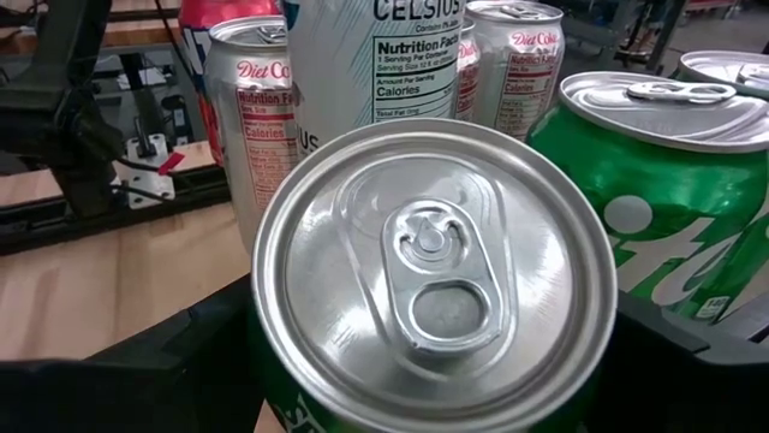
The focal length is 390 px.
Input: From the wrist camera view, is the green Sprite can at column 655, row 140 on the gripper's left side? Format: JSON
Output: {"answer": false}
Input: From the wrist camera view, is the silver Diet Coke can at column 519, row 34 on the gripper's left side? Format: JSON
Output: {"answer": false}
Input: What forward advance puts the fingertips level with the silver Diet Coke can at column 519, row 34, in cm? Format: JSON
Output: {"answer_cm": 12.7}
